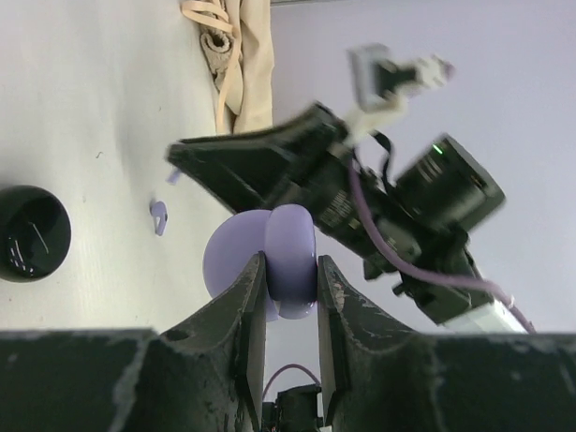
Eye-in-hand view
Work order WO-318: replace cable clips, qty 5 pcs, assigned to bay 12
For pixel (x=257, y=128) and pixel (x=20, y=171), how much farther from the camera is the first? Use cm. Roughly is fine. Roughly 47 centimeters.
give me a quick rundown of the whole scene A black two-fingered gripper is over a pale surface with a smooth lavender object at its fingertips. A dark rounded object sits at the left edge, and some beige fabric-like material lies near the top. On the right there's a large black mechanical assembly with a purplish cable, partly blurred.
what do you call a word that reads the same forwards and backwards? It's called a palindrome.
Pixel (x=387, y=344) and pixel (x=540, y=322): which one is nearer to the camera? Pixel (x=387, y=344).
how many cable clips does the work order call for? It calls for 5 pcs.
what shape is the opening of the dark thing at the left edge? It looks round.
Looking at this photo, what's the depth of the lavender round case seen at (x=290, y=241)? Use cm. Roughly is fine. Roughly 14 centimeters.
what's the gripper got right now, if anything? It has a smooth lavender object at its fingertips.
